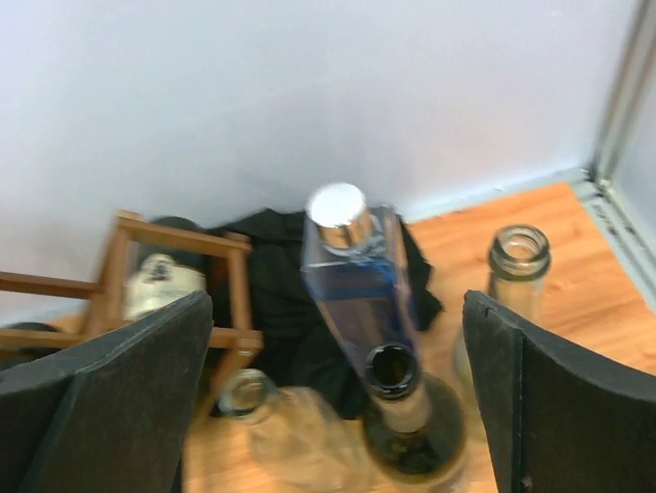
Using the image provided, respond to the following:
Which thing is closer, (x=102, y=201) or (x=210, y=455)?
(x=210, y=455)

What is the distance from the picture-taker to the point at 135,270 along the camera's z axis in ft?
1.384

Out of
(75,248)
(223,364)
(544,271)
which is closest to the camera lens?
(544,271)

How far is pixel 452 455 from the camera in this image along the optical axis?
0.283 metres

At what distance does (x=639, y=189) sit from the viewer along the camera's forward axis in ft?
1.796

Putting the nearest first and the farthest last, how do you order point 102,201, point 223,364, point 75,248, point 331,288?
1. point 331,288
2. point 223,364
3. point 102,201
4. point 75,248

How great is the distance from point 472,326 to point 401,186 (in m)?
0.486

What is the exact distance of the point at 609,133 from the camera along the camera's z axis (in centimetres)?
55.1

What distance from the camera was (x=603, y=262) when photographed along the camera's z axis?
51.7cm

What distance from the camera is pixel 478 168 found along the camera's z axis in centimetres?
60.0

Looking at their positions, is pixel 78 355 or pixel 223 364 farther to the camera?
pixel 223 364

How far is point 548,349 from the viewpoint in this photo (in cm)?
9.0

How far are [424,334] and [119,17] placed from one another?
17.53 inches

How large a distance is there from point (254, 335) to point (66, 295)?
0.209 m

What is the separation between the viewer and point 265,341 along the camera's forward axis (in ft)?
1.670

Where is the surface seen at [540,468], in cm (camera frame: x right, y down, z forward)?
(4.2, 4.4, 8.5)

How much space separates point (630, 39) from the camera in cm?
46.2

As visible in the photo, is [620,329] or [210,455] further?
[210,455]

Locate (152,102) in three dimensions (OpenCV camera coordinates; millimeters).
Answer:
(-178, -148, 465)

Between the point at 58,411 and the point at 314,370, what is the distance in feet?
1.343

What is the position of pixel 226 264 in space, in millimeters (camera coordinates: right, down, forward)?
(-103, 18, 465)

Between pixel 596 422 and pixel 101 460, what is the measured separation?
0.088 m

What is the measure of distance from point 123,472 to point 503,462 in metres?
0.087
